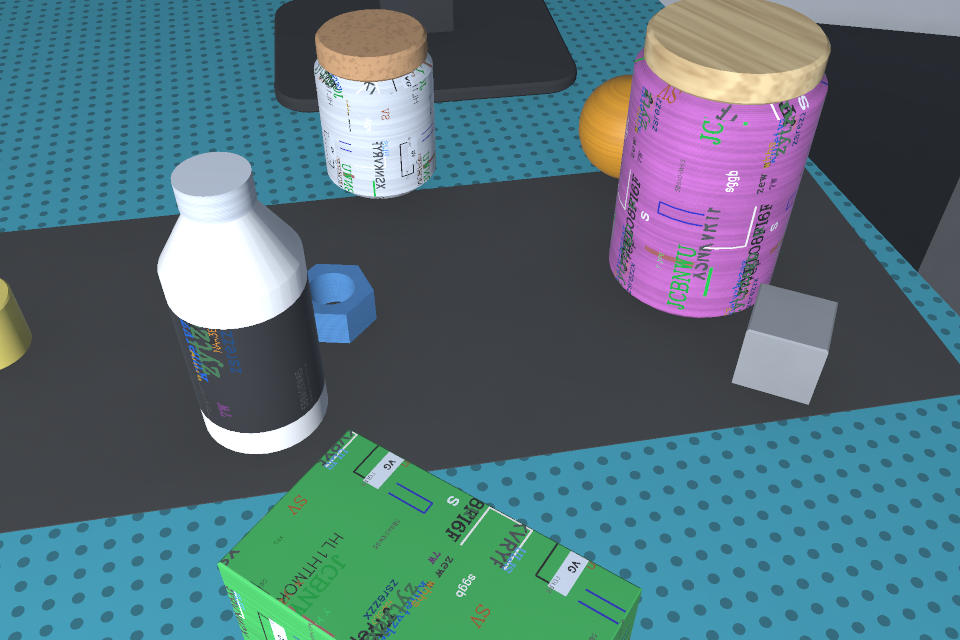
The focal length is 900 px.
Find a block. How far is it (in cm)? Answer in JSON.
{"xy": [786, 343], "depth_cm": 41.7}
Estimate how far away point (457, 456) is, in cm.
41.3
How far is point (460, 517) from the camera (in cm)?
30.4
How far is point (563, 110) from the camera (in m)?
0.64
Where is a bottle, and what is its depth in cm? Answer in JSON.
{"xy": [242, 309], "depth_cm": 35.4}
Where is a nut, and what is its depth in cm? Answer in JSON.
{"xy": [346, 313], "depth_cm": 45.2}
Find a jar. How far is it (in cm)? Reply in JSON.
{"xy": [715, 151], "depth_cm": 40.5}
